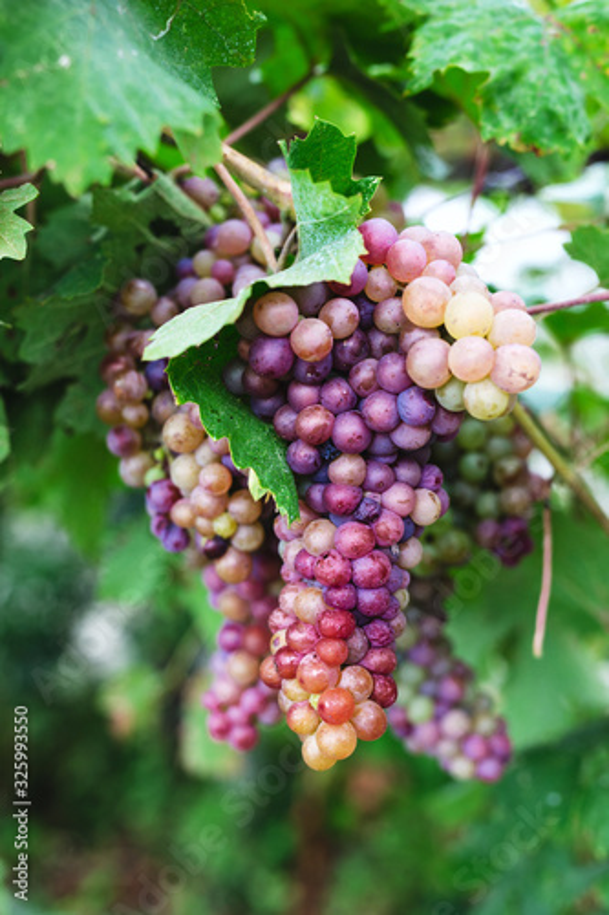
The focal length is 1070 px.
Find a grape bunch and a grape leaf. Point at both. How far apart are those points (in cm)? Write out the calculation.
Grape bunch: pixel (350, 482), depth ≈ 38.7 cm
Grape leaf: pixel (315, 236), depth ≈ 38.6 cm
Gap in the image plane ≈ 8.9 cm
Depth gap = 38.7 − 38.6 = 0.1 cm
Straight-line distance = √(gap in the image plane² + depth gap²) = √(8.9² + 0.1²) = 8.9 cm
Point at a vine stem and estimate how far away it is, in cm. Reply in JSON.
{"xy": [544, 584], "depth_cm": 51.9}
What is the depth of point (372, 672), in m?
0.377
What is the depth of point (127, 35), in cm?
38.4
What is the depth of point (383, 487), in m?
0.390
